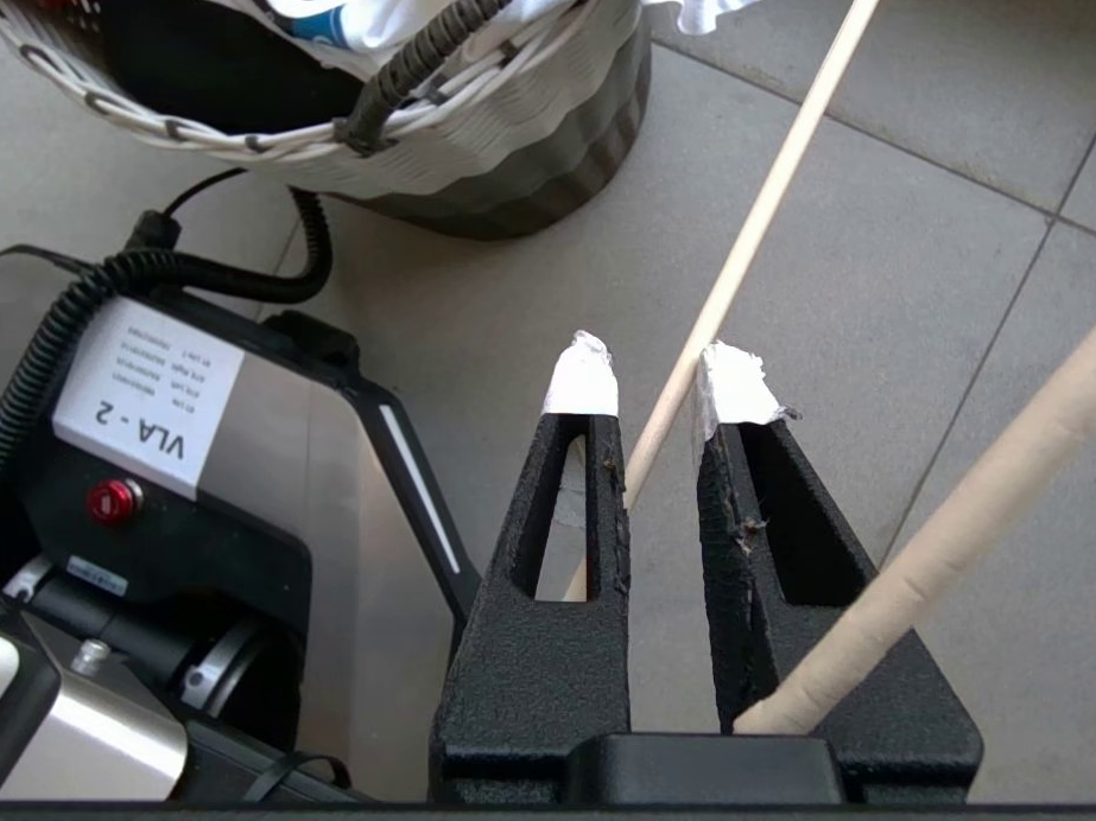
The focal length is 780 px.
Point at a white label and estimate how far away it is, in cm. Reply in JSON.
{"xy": [140, 407], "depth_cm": 46.1}
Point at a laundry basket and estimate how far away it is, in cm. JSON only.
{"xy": [477, 146], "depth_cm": 39.2}
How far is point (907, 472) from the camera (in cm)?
66.1
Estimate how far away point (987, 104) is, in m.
0.637
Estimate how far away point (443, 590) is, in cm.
46.7
